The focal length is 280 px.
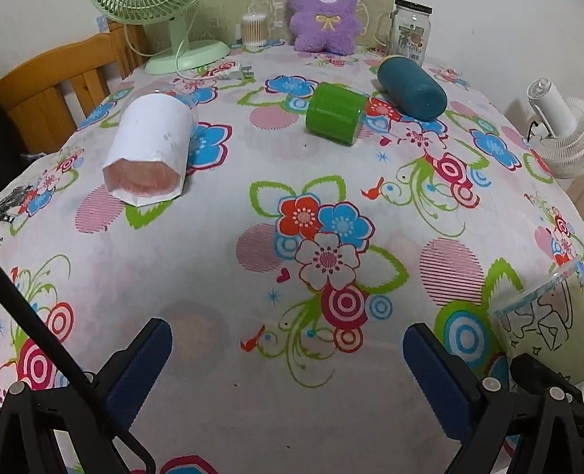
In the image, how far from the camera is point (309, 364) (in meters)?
0.138

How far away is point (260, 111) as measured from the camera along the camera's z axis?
29.3 cm

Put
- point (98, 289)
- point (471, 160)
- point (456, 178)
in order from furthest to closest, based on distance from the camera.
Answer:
point (471, 160) > point (456, 178) > point (98, 289)

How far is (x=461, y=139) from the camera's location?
28.2cm

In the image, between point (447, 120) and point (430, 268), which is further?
point (447, 120)

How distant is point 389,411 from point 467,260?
0.123m

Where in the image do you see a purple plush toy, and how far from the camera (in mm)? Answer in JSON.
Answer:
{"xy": [324, 10], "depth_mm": 385}

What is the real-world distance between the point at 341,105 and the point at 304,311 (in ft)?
0.579

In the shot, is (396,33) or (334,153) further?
(396,33)

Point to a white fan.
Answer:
[568, 134]

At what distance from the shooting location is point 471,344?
0.141 m

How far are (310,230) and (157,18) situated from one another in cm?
43.8

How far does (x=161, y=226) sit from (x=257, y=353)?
11.9 cm

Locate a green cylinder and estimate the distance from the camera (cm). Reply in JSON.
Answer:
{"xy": [335, 114], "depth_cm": 22.6}

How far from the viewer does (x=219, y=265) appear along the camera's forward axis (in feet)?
0.571

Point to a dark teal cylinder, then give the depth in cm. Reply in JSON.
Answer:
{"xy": [412, 87], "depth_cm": 26.8}

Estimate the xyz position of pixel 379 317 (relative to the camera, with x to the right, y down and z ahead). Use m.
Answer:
(0.052, 0.048, 0.155)

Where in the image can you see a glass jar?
[410, 30]

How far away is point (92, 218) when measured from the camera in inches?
7.74

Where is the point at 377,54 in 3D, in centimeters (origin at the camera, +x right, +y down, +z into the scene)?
(18.7, -39.3, 48.3)

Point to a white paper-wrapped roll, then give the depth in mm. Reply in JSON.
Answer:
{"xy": [149, 148], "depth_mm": 166}

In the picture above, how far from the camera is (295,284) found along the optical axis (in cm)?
16.7

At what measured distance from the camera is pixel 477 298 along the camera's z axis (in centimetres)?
16.0
